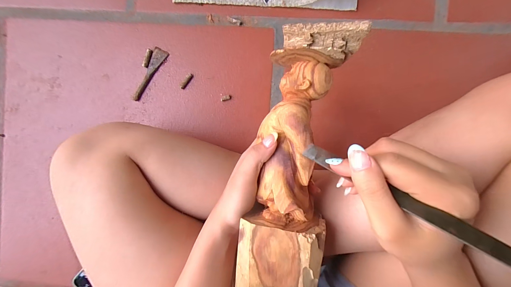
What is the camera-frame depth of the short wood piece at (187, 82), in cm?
39.9
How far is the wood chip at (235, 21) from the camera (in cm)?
38.9
